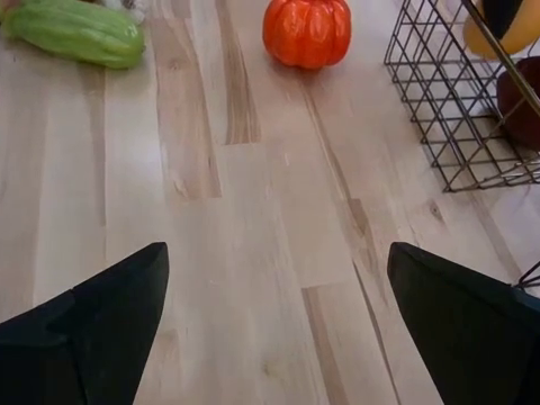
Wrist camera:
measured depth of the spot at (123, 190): 27.5 cm
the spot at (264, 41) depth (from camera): 33.6 cm
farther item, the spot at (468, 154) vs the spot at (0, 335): the spot at (468, 154)
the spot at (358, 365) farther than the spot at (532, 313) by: 17.4 cm
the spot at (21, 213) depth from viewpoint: 25.5 cm
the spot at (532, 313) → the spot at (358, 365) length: 19.4 cm
